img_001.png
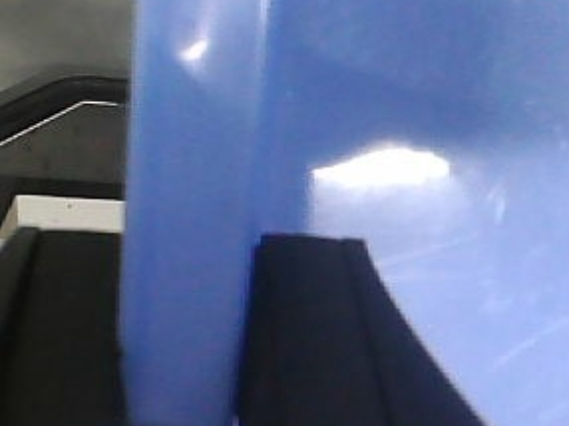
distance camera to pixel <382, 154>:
5.7 in.
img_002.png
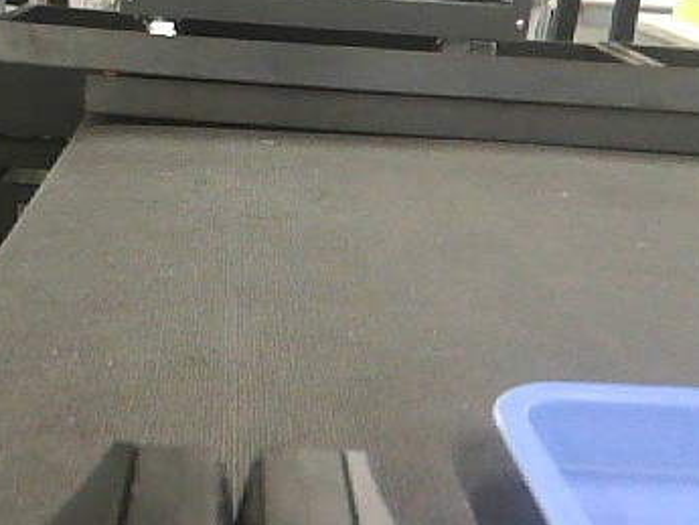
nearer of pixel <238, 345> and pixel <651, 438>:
Pixel <651, 438>.
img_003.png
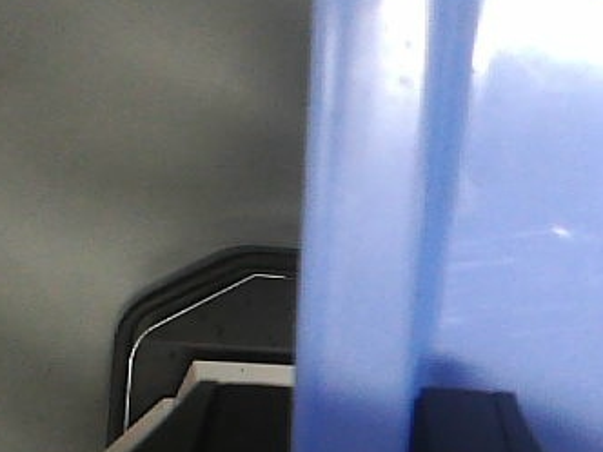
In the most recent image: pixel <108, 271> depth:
38.3 in.
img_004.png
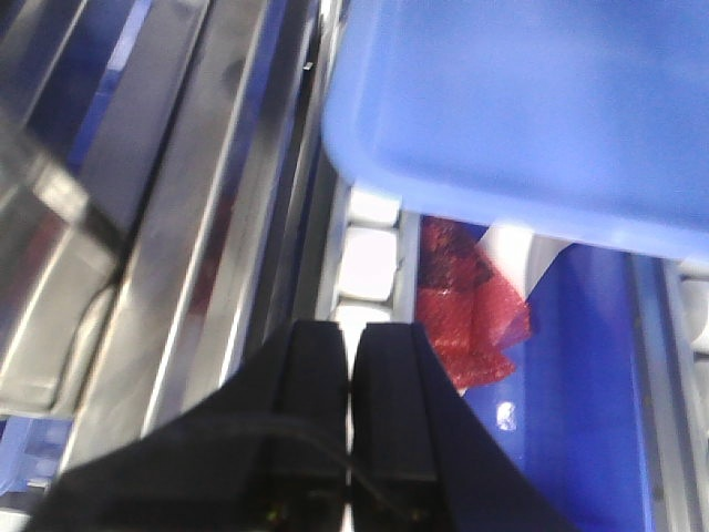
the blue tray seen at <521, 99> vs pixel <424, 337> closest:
Pixel <424, 337>.
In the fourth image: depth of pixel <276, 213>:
10.9 in.
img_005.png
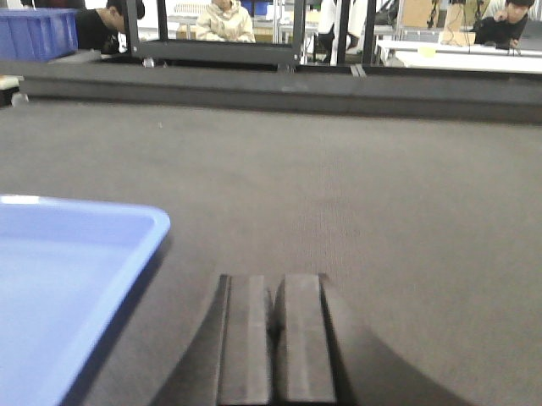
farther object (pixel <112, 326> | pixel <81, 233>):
Pixel <81, 233>.
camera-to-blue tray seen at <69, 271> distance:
15.4 in.
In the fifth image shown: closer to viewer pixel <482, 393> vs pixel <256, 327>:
Pixel <256, 327>.
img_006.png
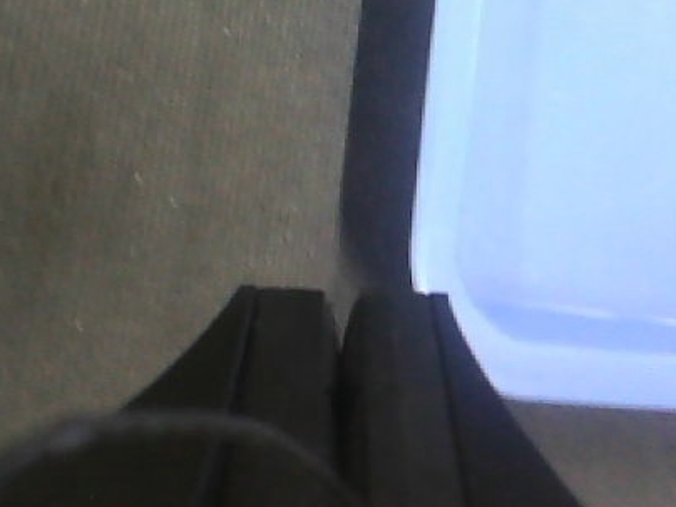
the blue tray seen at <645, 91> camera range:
11.1 in.
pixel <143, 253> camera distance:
9.1 in.
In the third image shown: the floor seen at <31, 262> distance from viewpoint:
37.8 in.
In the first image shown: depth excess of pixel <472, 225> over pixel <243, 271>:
1.9 in.
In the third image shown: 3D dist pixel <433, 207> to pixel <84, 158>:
34.3 in.
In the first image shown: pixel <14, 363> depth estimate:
3.5 in.
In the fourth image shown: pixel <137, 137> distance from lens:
10.4 in.
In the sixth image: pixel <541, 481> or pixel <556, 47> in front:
Pixel <541, 481>.
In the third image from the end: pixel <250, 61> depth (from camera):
11.6 in.
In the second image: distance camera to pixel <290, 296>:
23.6 in.
